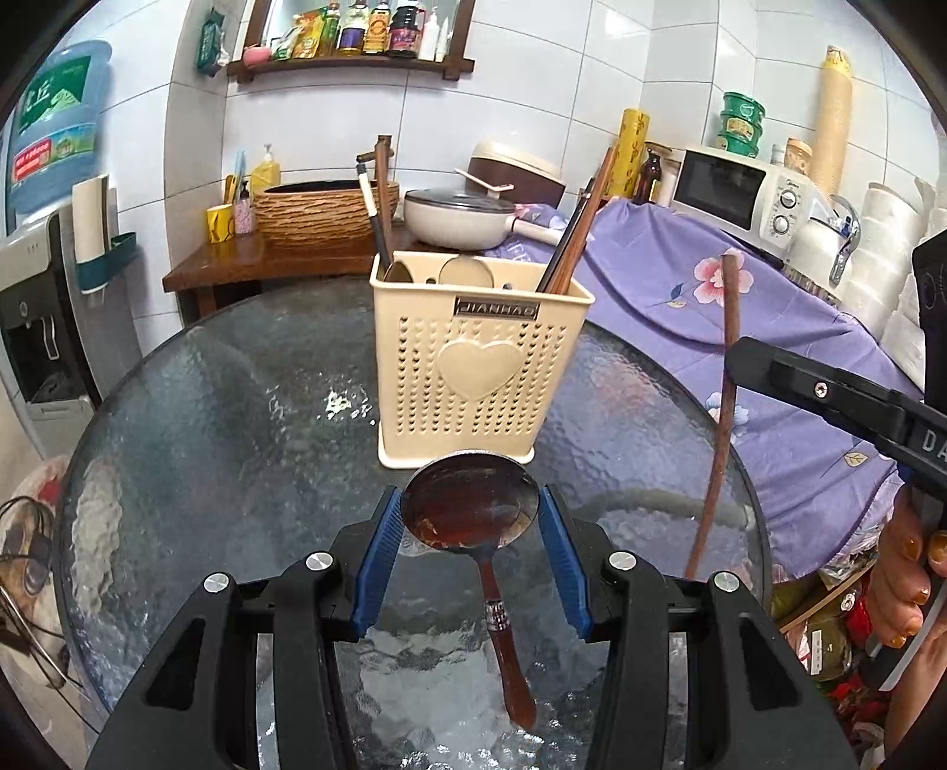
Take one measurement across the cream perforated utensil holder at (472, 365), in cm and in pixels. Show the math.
Physical size: about 13.1 cm
Edges: (377, 361), (572, 351)
Apparent size = sqrt((572 - 377)^2 + (361 - 351)^2) = 195 px
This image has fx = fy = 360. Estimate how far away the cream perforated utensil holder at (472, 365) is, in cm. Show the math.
Distance from the camera = focal length * physical size / apparent size = 360 * 13.1 / 195 = 24.2 cm
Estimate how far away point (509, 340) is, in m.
0.230
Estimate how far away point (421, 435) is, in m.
0.274
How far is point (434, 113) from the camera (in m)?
0.903
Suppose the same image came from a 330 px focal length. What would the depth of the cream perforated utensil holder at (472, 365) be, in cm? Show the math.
Distance from the camera = focal length * physical size / apparent size = 330 * 13.1 / 195 = 22.2 cm
